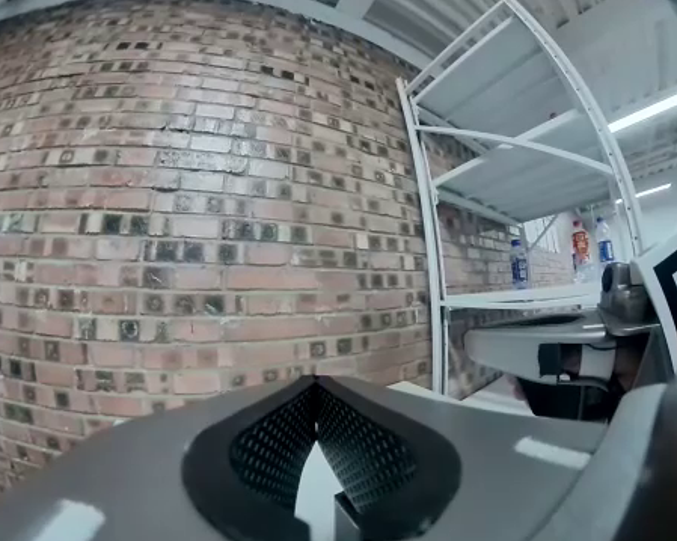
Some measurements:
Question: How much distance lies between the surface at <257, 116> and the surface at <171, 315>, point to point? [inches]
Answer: Approximately 23.9 inches.

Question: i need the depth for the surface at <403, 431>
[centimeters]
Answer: Around 6.1 centimeters.

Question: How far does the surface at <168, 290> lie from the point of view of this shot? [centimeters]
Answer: The surface at <168, 290> sits about 42.7 centimeters away.

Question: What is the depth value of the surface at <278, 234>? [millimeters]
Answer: 571 millimeters, roughly.

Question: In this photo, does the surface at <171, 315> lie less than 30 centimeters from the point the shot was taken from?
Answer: No.

